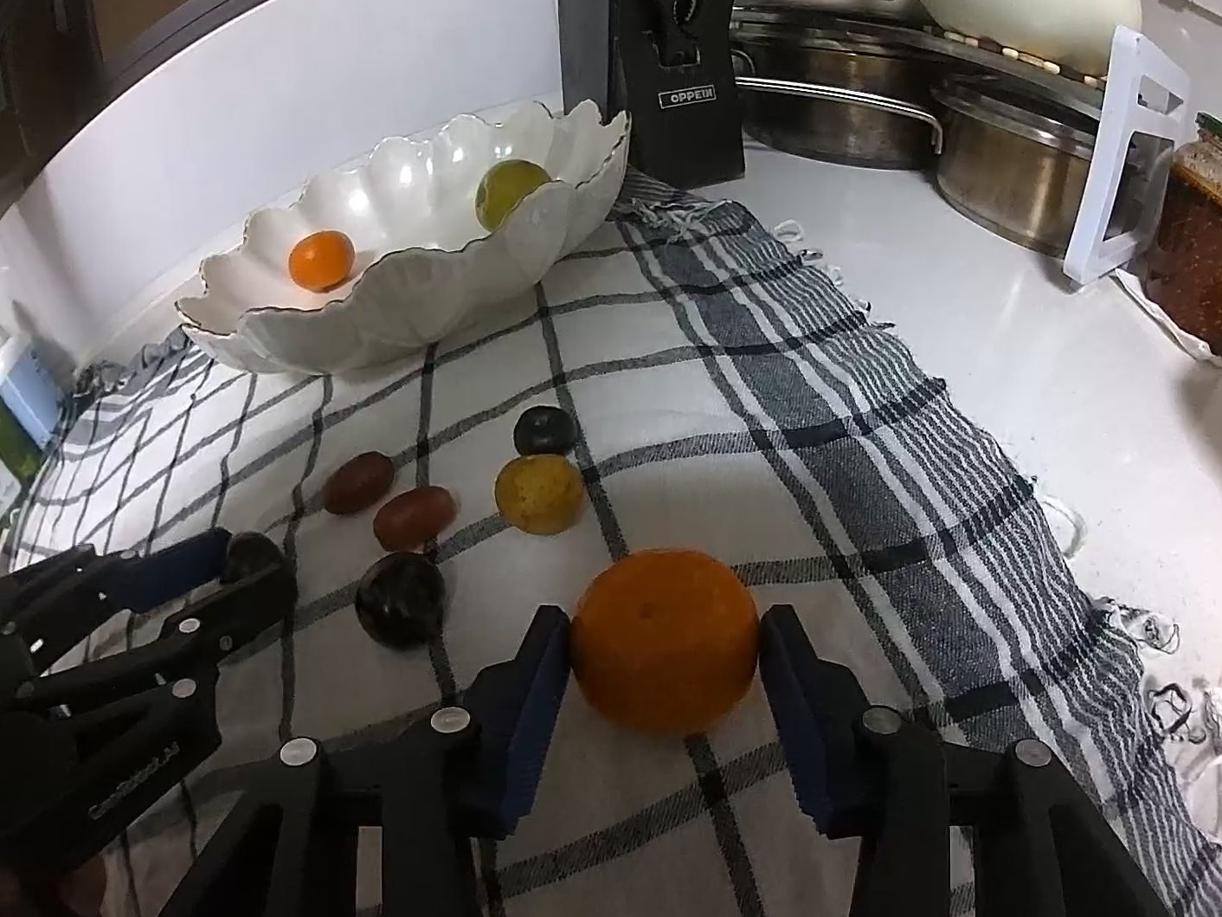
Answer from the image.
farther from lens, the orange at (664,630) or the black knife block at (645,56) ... the black knife block
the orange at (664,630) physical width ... 4.1 cm
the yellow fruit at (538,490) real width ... 2.8 cm
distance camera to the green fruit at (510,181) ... 25.7 cm
